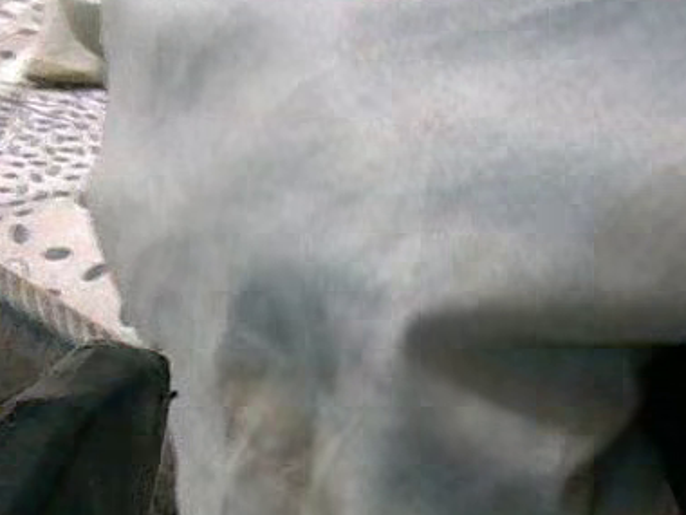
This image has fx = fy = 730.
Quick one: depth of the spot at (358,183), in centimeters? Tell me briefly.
8.8cm, roughly.
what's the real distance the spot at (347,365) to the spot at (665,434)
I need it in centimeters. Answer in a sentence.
It's about 4.1cm.
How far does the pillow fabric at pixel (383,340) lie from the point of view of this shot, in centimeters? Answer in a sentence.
The depth is 8.1cm.
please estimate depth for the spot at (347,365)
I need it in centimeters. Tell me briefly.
Roughly 8.9cm from the viewpoint.
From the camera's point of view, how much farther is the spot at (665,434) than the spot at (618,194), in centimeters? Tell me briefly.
Around 2.4cm, I think.
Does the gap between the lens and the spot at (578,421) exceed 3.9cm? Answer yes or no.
yes
